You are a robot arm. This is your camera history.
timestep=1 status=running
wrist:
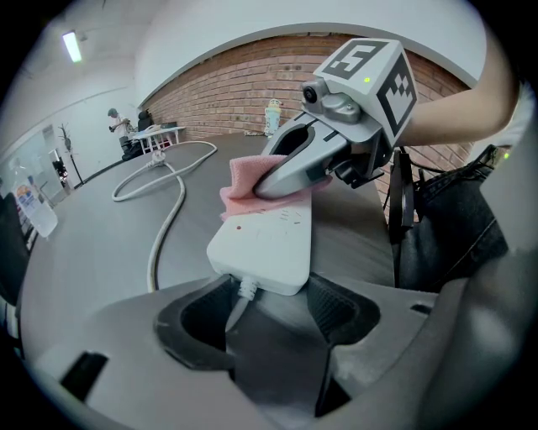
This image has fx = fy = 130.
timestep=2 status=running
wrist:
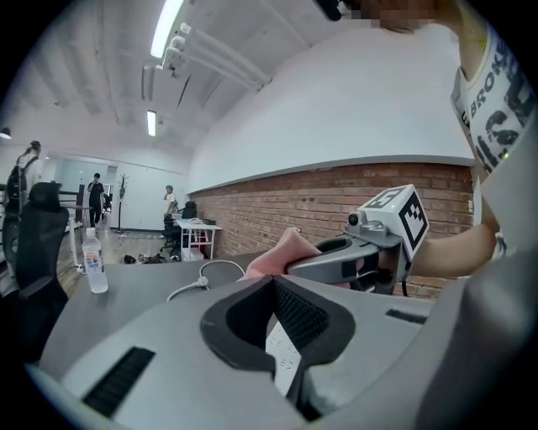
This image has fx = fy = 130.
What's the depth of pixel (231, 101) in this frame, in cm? approximately 207.3 cm
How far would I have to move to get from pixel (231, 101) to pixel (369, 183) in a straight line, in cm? approximately 289.9 cm
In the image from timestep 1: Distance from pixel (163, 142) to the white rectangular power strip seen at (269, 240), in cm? approximately 208.1 cm
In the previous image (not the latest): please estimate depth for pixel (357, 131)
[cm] approximately 8.1 cm
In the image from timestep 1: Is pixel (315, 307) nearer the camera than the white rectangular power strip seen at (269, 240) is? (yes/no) yes
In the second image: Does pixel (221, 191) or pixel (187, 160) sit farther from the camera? pixel (187, 160)
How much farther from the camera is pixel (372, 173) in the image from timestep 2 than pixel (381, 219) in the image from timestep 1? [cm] 46.5 cm
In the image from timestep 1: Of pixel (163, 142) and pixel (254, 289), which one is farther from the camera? pixel (163, 142)
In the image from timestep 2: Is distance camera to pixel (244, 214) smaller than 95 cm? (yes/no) no
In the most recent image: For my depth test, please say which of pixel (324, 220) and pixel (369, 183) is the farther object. pixel (324, 220)
